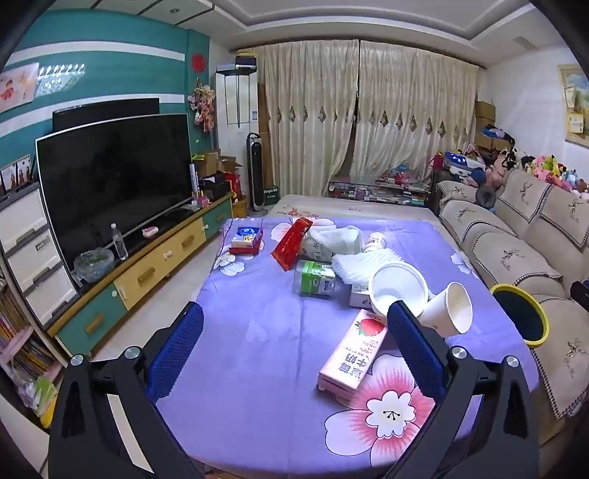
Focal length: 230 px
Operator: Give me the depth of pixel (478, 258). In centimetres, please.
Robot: 117.3 centimetres
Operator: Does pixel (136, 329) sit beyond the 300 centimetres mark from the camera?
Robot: no
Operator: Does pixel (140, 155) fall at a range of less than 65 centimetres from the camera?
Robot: no
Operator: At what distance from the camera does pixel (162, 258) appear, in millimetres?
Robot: 1437 millimetres
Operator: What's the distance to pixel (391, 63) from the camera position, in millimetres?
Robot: 1966 millimetres
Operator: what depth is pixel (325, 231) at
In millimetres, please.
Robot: 455 millimetres
